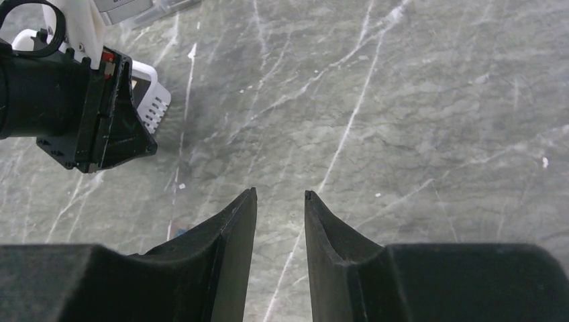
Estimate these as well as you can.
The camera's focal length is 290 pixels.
Which of pixel column 317, row 36 or pixel column 550, row 239 is the shorter distance from the camera?
[1] pixel column 550, row 239
[2] pixel column 317, row 36
Answer: 1
Distance of pixel column 92, row 81 relative to pixel column 550, row 239?
[1] 4 centimetres
[2] 35 centimetres
[3] 17 centimetres
[4] 8 centimetres
Answer: 2
Is the separation between pixel column 406, row 25 and the camera under 20 centimetres?
[1] No
[2] Yes
Answer: 1
Find which of pixel column 266, row 134 and pixel column 92, row 81 lies farther from the camera.
[1] pixel column 92, row 81
[2] pixel column 266, row 134
Answer: 2
